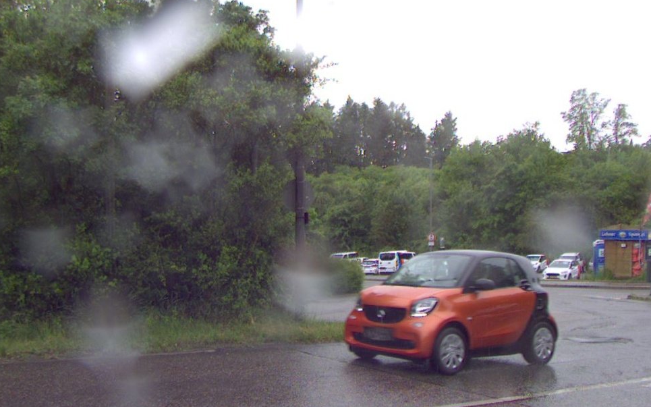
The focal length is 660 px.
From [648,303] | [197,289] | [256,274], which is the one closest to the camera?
[197,289]

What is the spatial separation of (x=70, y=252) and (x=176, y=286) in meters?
2.26

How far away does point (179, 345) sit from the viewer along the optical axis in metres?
9.39

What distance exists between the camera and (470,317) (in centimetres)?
885

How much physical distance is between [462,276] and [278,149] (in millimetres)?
4310

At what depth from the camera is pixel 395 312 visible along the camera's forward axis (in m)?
9.59

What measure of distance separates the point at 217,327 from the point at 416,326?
330 cm

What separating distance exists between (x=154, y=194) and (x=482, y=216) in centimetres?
5797

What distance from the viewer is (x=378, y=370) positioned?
9.08 meters

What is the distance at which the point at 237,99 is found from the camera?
10578mm

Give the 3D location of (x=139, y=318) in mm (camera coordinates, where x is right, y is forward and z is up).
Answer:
(-2899, 10045, -1718)

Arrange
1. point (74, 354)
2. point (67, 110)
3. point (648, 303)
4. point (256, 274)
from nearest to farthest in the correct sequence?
point (74, 354)
point (67, 110)
point (256, 274)
point (648, 303)

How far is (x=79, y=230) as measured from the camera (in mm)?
9811

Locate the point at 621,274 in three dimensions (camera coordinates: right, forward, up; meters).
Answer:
(14.84, 35.75, -3.52)

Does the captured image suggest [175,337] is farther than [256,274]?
No

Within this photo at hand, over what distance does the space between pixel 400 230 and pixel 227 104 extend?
210ft

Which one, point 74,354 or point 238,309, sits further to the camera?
point 238,309

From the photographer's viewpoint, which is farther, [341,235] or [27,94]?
[341,235]

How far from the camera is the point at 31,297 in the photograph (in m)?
9.77

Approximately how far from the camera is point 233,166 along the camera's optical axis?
12.0m

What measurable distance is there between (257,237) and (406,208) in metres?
62.9

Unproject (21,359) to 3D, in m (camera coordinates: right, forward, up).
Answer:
(-3.87, 7.96, -1.90)

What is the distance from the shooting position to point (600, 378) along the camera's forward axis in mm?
8201
